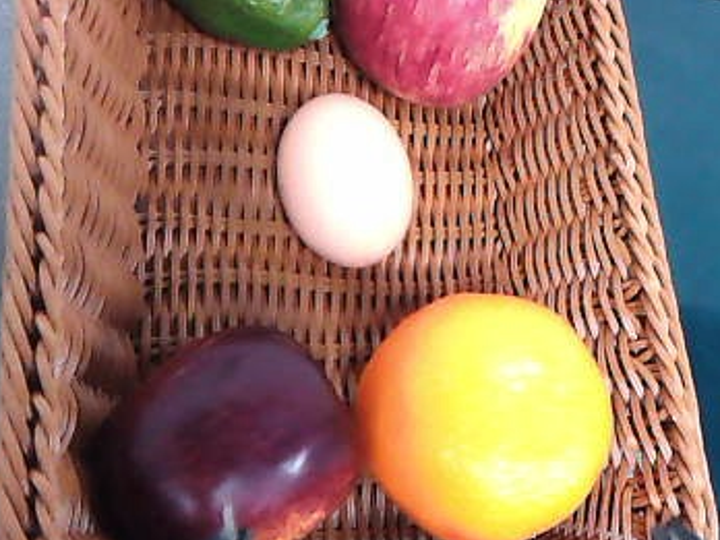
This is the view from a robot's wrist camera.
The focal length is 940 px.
the surface at (x=201, y=249) distance to camera (centimeters): 32
the surface at (x=398, y=90) / the surface at (x=576, y=207) distance (centimeters): 8
depth at the surface at (x=441, y=344) (centimeters): 27
depth reading for the surface at (x=398, y=90) (centimeters): 34
the surface at (x=687, y=493) camera range (centimeters): 27
camera range to the surface at (x=87, y=363) (centimeters): 26
sensor-to-surface at (x=576, y=207) distance (centimeters): 33
